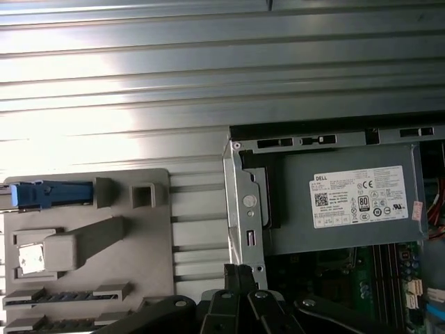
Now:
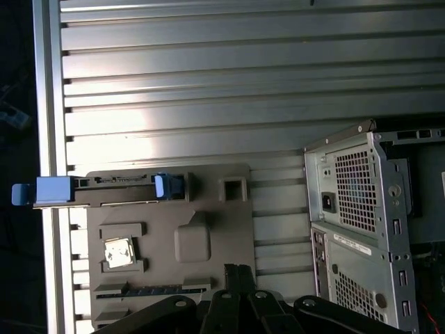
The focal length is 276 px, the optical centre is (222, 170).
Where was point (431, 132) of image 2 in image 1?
[293, 140]
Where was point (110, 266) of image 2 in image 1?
[24, 272]
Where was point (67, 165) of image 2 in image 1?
out of view
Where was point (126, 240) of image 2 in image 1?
[40, 246]
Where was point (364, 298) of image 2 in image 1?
hidden
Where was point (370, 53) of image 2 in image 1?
[295, 56]
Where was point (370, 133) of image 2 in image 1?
[231, 142]
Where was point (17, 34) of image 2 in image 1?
out of view
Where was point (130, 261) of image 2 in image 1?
[44, 267]
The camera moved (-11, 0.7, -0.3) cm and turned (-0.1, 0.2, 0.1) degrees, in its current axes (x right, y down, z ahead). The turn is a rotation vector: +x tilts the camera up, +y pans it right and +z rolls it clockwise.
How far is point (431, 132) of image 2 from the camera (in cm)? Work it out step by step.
In image 1: (293, 140)
Lens distortion: small
Without the rotation = (293, 140) rotated by (0.1, -0.2, -0.1) degrees = (292, 139)
Parallax in x = 292 - 431 = -139 px
Pixels from centre = 292 - 222 = 70 px
Depth = (focal length * move right - pixels from centre * move ahead) / parallax = (276 * (-11) - 70 * (-0.3)) / (-139) = (-3036 - (-21)) / (-139) = -3015 / (-139) = 21.7 cm
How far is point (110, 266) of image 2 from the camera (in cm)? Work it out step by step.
In image 1: (24, 272)
Lens distortion: small
Without the rotation = (24, 272) rotated by (0.1, -0.2, -0.1) degrees = (23, 272)
Parallax in x = 23 - 110 = -87 px
Pixels from centre = 23 - 222 = -199 px
Depth = (focal length * move right - pixels from centre * move ahead) / parallax = (276 * (-11) - (-199) * (-0.3)) / (-87) = (-3036 - 59.7) / (-87) = -3095.7 / (-87) = 35.6 cm
